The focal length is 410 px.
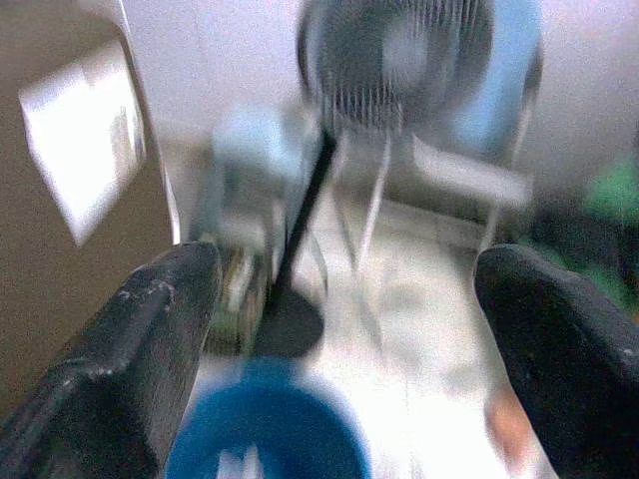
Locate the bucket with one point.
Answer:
[264,435]

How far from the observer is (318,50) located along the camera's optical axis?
0.490 m

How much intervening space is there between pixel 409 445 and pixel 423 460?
0.039m

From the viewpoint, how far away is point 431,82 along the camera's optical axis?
543 millimetres

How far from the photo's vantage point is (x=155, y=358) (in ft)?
0.212

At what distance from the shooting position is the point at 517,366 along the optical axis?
8.3cm

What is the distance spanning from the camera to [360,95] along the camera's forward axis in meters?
0.535

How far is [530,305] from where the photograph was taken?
78 millimetres

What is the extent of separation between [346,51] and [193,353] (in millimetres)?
500

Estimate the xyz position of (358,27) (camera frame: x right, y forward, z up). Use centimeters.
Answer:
(4.5, 49.4, 26.5)

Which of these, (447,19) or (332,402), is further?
(332,402)

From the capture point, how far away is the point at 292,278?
2.877ft

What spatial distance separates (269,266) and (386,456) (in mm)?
474

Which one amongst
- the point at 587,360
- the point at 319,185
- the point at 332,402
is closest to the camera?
the point at 587,360

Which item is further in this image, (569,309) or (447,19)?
(447,19)

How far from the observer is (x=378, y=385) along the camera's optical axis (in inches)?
38.29

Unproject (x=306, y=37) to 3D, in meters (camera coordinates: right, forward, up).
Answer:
(-0.020, 0.500, 0.255)

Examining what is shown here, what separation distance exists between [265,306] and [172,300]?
83.5 centimetres
